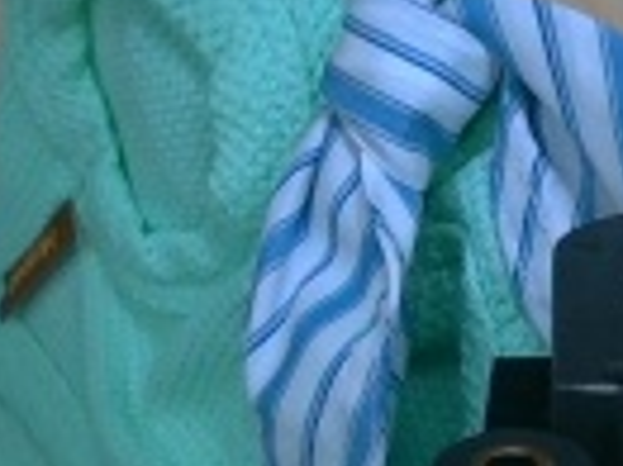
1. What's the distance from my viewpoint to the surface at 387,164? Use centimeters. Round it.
about 11 cm
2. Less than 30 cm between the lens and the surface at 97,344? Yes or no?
yes
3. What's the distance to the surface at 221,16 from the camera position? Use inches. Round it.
about 6 in
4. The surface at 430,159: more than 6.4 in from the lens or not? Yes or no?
no
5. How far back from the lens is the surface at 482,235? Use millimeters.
about 101 mm
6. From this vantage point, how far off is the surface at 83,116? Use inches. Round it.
about 7 in
